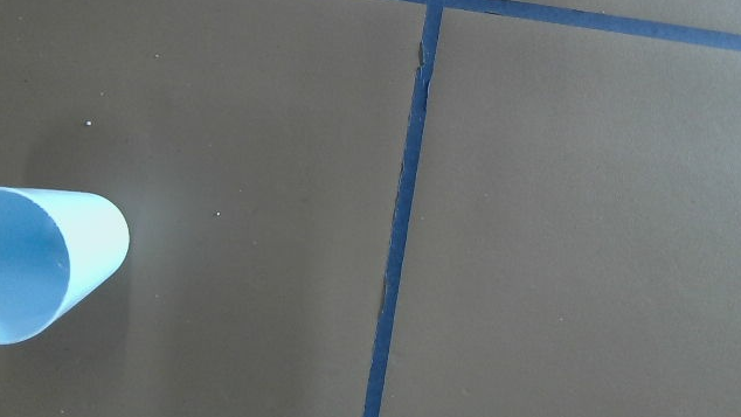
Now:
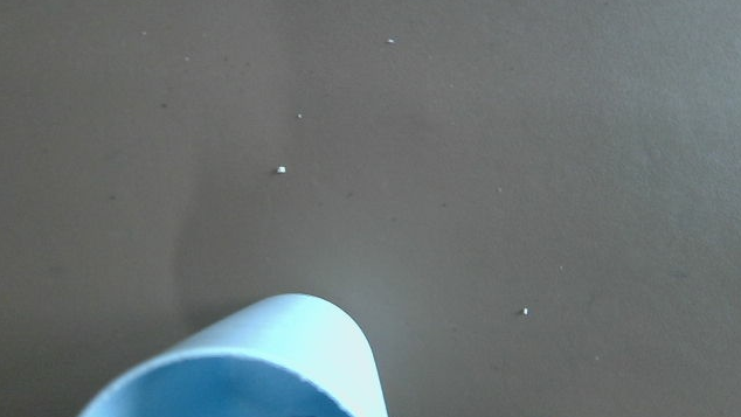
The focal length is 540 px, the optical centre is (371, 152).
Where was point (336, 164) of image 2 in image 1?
[120, 122]
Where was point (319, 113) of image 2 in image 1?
[113, 93]
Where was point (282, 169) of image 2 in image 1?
[89, 123]
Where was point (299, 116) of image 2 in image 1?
[102, 93]
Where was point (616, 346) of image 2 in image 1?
[268, 237]
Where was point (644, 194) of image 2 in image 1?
[290, 154]
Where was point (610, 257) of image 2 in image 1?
[269, 188]
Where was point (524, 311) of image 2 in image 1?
[218, 214]
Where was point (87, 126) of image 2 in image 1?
out of view
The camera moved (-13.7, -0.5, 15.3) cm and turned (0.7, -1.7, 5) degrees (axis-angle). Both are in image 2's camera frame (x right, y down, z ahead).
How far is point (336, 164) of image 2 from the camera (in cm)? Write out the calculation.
In image 1: (120, 122)
Lens distortion: small
With the camera's turn undone = (120, 122) rotated by (-0.7, 1.7, -5) degrees = (138, 150)
Shift in x = 138 - 336 = -198 px
Pixels from centre = 138 - 371 = -233 px
Depth = (focal length · move right - pixels from centre · move ahead) / shift = (540 · (-13.7) - (-233) · 15.3) / (-198) = (-7398 - (-3564.9)) / (-198) = -3833.1 / (-198) = 19.4 cm
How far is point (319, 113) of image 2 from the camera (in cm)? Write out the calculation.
In image 1: (113, 93)
Lens distortion: small
With the camera's turn undone = (113, 93) rotated by (-0.7, 1.7, -5) degrees = (129, 122)
Shift in x = 129 - 319 = -190 px
Pixels from centre = 129 - 371 = -242 px
Depth = (focal length · move right - pixels from centre · move ahead) / shift = (540 · (-13.7) - (-242) · 15.3) / (-190) = (-7398 - (-3702.6)) / (-190) = -3695.4 / (-190) = 19.4 cm
